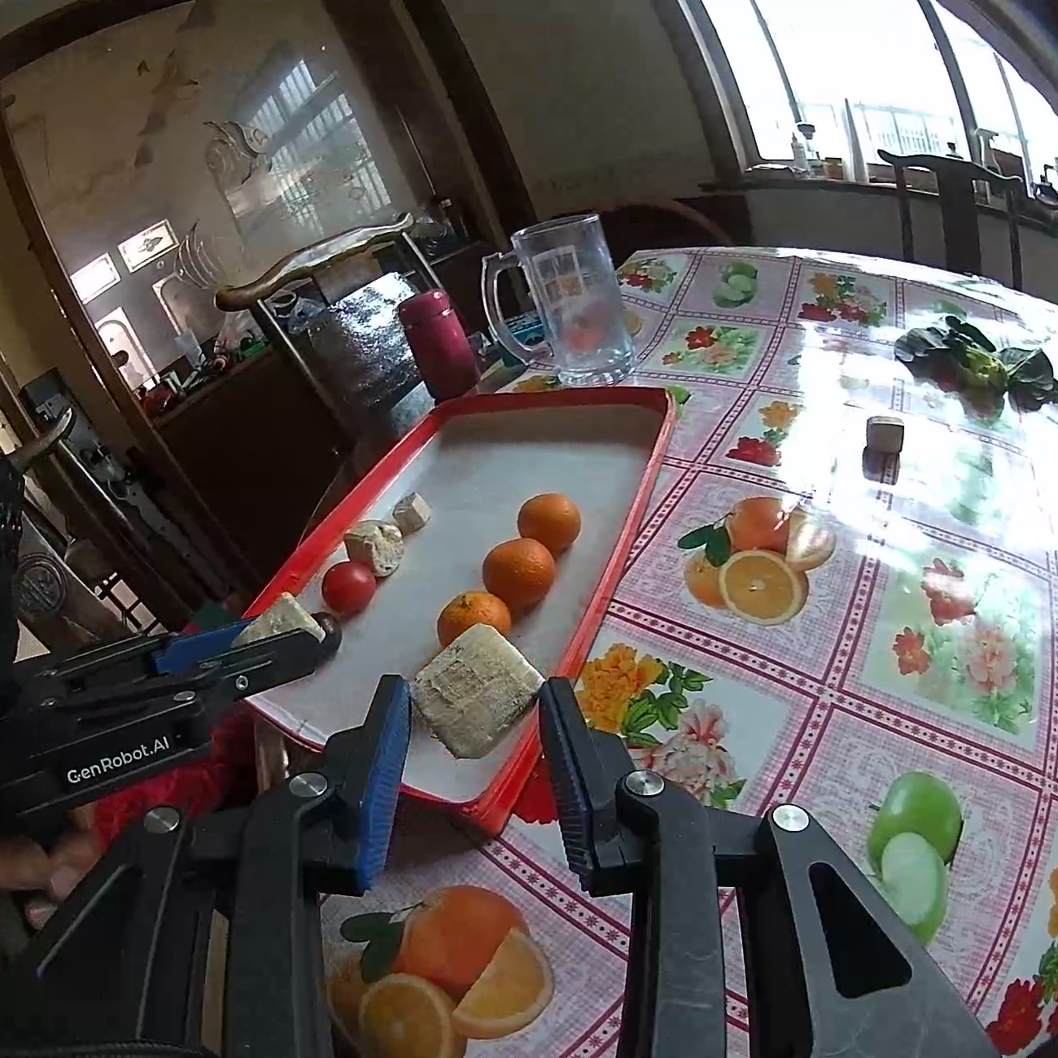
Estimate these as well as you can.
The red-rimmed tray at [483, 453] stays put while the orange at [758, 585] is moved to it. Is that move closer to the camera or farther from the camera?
Farther.
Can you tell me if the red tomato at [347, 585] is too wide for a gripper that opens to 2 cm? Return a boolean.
True
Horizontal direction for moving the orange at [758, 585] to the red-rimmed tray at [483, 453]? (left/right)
Left.
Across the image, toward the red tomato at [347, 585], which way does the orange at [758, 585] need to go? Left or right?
Left.
